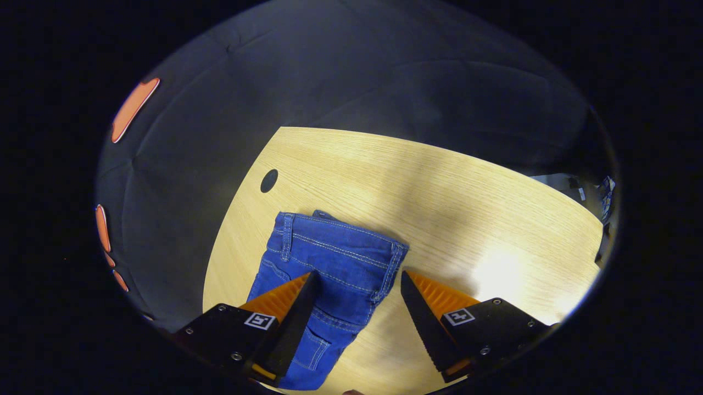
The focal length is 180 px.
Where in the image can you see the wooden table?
(439, 187)

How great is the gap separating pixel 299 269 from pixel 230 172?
0.330 meters

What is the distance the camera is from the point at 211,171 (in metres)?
0.287

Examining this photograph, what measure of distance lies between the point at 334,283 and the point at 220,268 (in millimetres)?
369

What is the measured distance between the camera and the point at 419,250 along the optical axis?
14.1 cm

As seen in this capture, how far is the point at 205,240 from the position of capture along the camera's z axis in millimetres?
329

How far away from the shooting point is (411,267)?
0.138 metres

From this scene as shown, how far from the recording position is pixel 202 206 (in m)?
0.296

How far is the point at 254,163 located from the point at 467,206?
0.446 metres

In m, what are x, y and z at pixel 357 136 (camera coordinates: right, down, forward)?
(0.008, -0.108, 0.238)

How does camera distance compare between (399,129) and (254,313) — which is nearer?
(254,313)

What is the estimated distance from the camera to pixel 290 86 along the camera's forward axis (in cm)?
31.3

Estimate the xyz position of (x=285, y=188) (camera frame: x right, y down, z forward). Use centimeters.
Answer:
(-11.0, -2.5, 27.2)

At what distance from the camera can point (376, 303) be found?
0.123m

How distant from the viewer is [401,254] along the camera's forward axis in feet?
0.448

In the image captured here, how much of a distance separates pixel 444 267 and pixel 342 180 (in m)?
0.159

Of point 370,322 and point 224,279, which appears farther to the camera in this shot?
point 224,279

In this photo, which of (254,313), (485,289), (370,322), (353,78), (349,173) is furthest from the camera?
(353,78)
